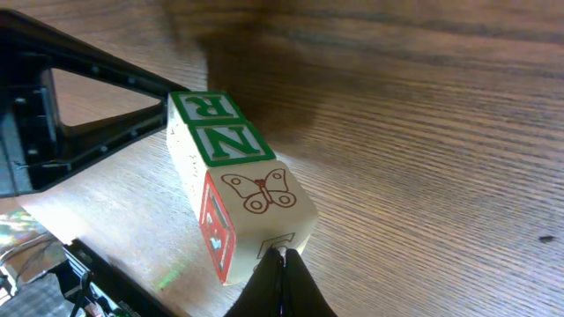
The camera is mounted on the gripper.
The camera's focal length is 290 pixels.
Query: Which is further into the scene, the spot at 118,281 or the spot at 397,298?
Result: The spot at 118,281, I'd say.
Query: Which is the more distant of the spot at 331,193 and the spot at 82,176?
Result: The spot at 82,176.
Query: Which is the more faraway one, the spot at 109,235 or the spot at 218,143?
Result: Probably the spot at 109,235.
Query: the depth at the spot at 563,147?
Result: Approximately 8.4 cm.
